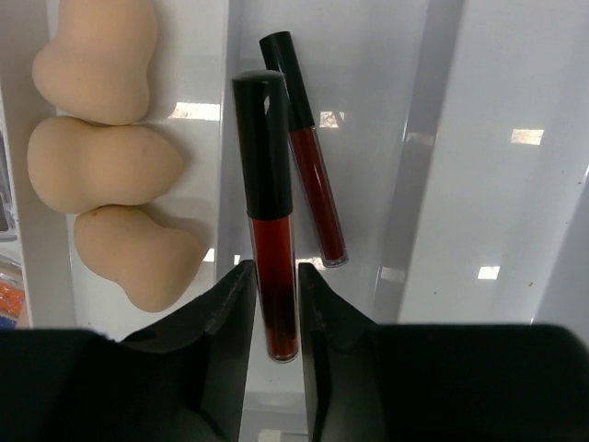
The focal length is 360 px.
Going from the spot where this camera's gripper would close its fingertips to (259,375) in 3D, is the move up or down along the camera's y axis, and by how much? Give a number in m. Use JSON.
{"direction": "down", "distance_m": 0.066}

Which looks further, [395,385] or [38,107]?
[38,107]

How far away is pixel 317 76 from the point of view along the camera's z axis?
0.501ft

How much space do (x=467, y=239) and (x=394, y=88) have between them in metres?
0.08

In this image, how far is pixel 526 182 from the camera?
6.71 inches

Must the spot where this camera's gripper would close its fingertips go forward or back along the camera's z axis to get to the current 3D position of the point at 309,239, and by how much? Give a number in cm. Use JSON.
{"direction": "forward", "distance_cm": 2.6}

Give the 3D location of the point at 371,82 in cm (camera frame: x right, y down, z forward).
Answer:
(3.5, -6.2, 15.4)

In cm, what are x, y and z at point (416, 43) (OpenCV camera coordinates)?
(5.3, -7.7, 15.0)

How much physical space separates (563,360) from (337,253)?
0.14m

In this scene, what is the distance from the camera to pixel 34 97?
0.14 metres

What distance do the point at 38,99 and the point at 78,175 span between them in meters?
0.04

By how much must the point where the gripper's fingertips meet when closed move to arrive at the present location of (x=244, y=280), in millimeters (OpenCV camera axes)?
(-10, 1, -28)

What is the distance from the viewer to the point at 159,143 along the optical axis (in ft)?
0.47

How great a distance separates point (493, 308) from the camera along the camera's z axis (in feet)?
0.63

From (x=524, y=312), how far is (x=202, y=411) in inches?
7.55

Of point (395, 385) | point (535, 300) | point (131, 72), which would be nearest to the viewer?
point (395, 385)

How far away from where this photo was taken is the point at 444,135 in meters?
0.16

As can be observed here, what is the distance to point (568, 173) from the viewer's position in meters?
0.17

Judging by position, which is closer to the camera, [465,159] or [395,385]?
[395,385]

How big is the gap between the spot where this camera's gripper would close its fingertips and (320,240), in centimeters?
2.8

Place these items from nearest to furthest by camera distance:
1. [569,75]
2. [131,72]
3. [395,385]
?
[395,385] < [131,72] < [569,75]

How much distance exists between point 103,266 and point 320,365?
0.381 ft

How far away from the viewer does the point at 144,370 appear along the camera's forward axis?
0.05 metres

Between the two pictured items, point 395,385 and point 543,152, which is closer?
point 395,385

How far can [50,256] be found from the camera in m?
0.17

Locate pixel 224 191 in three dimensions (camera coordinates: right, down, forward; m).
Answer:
(-0.031, -0.017, 0.167)

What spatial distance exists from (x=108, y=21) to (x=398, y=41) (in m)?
0.11
